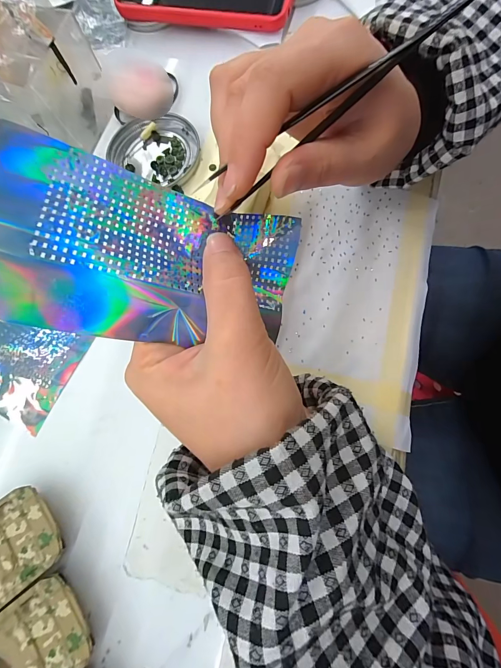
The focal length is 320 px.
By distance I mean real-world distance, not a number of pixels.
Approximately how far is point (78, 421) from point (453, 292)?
41.0 cm

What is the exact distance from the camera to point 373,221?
9.19 inches

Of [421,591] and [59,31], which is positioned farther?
[59,31]

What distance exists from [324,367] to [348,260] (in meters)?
0.082

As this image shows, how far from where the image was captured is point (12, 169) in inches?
4.24

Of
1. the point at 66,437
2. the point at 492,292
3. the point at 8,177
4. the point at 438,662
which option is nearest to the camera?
the point at 8,177

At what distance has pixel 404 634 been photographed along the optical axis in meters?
0.127

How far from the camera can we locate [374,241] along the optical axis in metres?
0.230

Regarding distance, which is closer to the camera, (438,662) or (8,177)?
(8,177)

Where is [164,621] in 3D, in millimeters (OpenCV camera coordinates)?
(-50, 169, 200)

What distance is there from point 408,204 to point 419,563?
0.731 feet

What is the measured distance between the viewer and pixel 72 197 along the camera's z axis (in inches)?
4.64

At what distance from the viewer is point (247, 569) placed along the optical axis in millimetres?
120

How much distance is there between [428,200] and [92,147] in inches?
11.26

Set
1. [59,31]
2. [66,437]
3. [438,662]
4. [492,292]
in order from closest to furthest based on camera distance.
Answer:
1. [438,662]
2. [66,437]
3. [59,31]
4. [492,292]

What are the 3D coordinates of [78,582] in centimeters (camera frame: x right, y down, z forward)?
(-10.6, 15.2, 20.9)

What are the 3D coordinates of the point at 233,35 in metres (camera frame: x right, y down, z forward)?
(-0.016, -0.285, 0.282)

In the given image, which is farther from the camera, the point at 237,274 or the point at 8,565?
the point at 8,565

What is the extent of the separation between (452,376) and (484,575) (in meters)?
0.216

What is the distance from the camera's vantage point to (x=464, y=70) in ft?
0.478

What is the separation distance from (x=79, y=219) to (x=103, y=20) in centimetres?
33.2

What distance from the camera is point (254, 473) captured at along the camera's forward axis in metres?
0.106

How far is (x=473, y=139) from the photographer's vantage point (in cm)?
16.4
